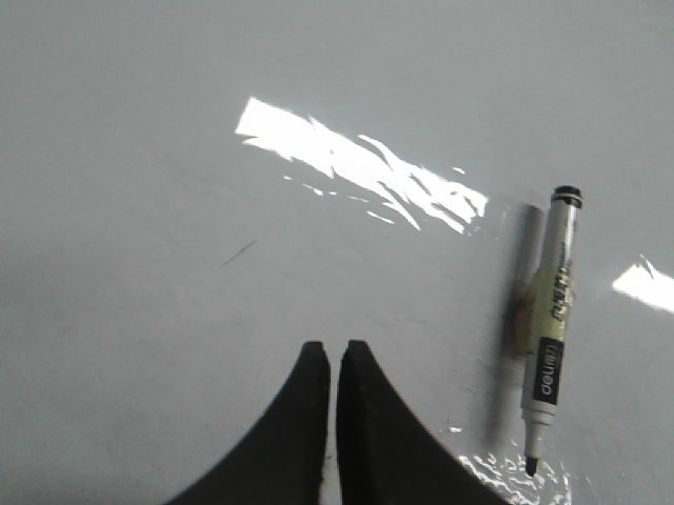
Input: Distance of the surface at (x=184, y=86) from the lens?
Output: Depth: 218 millimeters.
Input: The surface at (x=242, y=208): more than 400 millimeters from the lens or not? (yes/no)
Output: No.
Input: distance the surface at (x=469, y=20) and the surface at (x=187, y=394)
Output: The distance is about 237 millimeters.
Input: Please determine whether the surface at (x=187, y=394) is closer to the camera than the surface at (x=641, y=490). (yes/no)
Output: Yes.
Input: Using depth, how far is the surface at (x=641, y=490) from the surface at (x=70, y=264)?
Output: I'd say 284 millimeters.
